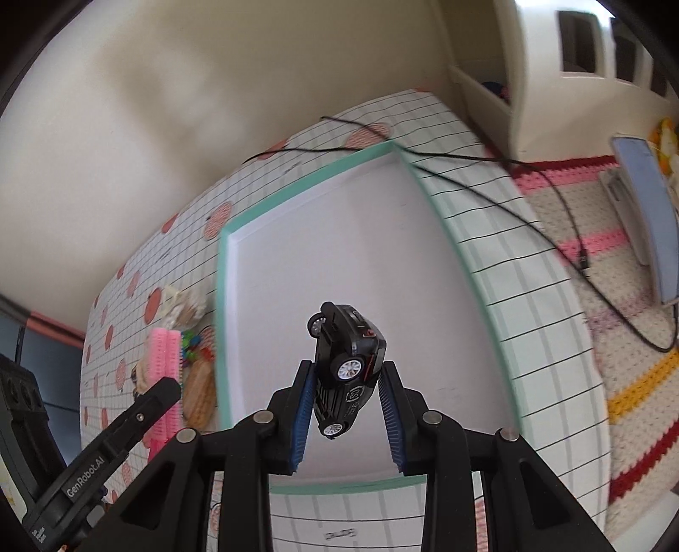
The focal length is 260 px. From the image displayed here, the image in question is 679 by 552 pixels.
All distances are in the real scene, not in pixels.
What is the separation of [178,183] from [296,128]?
0.974 ft

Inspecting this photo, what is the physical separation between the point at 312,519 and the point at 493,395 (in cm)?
17.9

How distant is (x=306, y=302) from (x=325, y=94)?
0.389 m

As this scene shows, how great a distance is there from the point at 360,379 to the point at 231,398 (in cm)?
17.0

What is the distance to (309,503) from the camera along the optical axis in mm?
170

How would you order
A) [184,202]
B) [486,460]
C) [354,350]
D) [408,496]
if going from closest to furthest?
[486,460]
[354,350]
[408,496]
[184,202]

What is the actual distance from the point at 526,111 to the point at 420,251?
164mm

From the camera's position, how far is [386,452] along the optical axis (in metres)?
0.165

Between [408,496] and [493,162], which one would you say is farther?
[493,162]

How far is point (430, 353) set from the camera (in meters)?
0.178

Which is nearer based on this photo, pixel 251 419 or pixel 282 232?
pixel 251 419

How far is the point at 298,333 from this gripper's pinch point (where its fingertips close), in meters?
0.108

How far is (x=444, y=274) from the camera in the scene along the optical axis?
19.3 cm

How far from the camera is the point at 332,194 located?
0.271 metres

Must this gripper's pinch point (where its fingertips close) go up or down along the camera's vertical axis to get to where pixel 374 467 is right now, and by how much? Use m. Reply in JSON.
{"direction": "down", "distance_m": 0.087}

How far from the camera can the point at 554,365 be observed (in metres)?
0.138

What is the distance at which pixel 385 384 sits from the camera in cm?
10.1

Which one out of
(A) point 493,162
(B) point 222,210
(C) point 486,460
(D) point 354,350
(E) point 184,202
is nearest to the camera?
(C) point 486,460

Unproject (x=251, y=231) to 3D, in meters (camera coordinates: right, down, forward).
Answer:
(-0.116, -0.085, 0.303)

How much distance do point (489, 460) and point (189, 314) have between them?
11.70 inches

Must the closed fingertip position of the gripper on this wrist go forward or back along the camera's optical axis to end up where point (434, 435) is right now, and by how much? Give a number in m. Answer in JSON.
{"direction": "back", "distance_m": 0.061}

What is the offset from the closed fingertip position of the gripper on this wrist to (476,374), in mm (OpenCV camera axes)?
(90, 15, 30)

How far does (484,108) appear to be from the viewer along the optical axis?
27.8 cm

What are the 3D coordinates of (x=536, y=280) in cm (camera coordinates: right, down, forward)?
(14.9, -1.5, 16.2)

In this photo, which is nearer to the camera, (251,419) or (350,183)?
(251,419)

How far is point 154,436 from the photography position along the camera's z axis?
5.00 inches

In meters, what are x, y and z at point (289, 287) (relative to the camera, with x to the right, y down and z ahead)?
(-0.054, -0.012, 0.251)
